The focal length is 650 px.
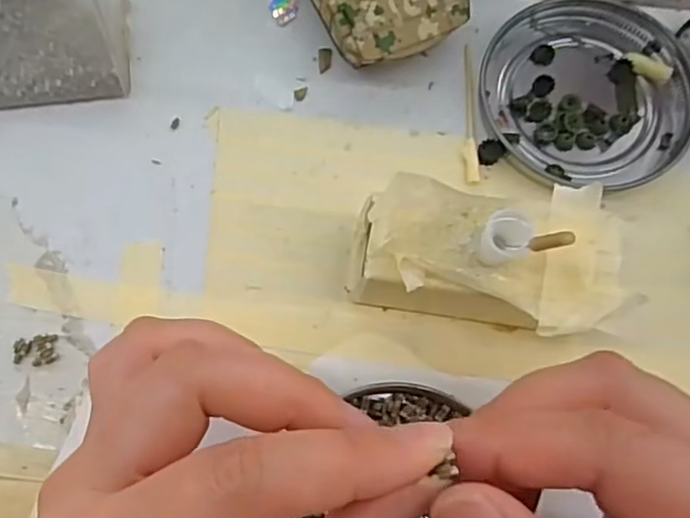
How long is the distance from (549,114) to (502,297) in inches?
3.62

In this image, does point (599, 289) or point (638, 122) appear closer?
point (599, 289)

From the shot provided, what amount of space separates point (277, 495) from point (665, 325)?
18.0 centimetres

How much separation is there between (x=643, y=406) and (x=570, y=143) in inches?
5.25

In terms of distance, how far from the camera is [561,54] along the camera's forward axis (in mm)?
275

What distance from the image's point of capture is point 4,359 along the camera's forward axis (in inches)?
8.51

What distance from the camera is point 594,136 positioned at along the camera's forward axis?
0.263 m

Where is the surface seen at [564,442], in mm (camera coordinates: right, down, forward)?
(45, 39, 140)

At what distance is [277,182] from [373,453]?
139 mm

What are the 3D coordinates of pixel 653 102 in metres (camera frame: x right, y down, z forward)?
(0.116, -0.059, 0.270)

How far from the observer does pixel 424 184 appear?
21.0 centimetres

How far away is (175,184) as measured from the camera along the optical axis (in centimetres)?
24.2

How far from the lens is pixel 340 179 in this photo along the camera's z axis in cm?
24.9

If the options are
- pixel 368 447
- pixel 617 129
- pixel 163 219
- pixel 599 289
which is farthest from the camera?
pixel 617 129

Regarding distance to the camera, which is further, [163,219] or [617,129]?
[617,129]

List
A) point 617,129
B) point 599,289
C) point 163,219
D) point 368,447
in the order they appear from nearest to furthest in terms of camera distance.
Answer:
point 368,447 < point 599,289 < point 163,219 < point 617,129

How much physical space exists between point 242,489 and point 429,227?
115 mm

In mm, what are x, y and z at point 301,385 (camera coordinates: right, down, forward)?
(-10, 29, 145)

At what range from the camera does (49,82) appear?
0.239 meters

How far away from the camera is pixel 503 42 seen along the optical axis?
27.4cm

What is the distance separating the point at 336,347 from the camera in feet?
0.749

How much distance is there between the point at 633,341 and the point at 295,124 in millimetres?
147

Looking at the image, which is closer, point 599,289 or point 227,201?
point 599,289
